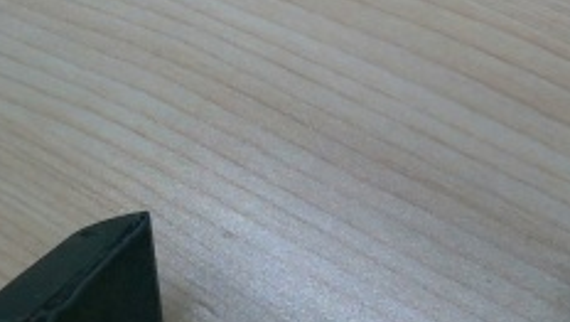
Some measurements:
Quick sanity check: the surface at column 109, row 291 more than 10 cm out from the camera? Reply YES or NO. NO
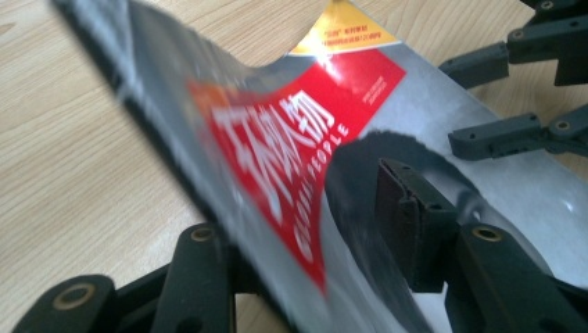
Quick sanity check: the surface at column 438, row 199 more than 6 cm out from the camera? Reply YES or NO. YES
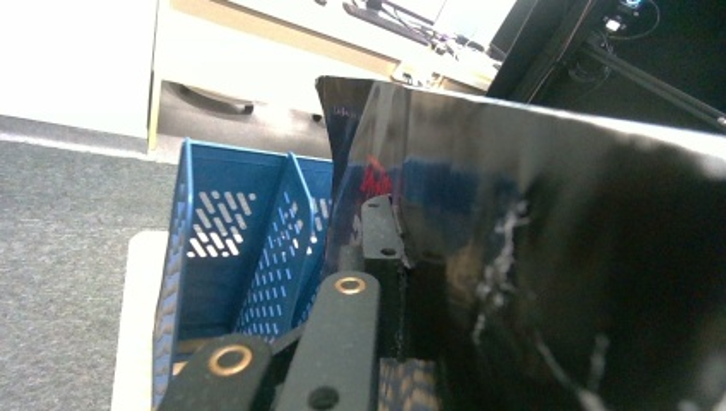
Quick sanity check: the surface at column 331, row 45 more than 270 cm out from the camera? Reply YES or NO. NO
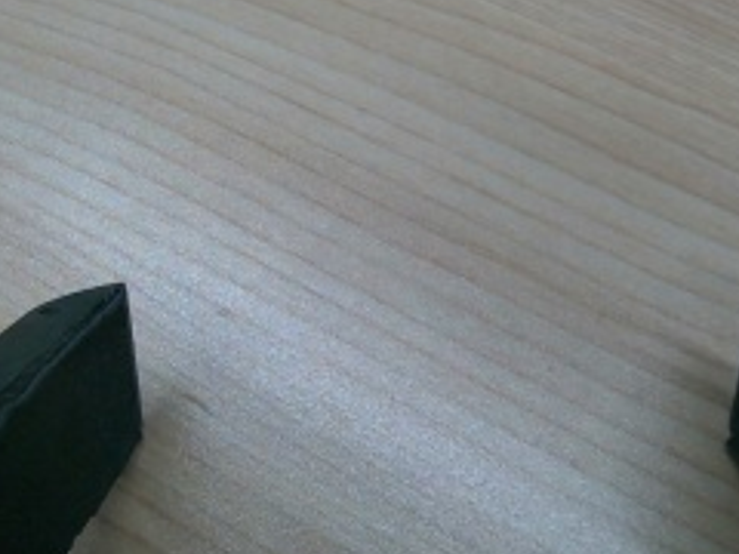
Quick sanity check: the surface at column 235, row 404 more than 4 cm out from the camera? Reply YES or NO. YES
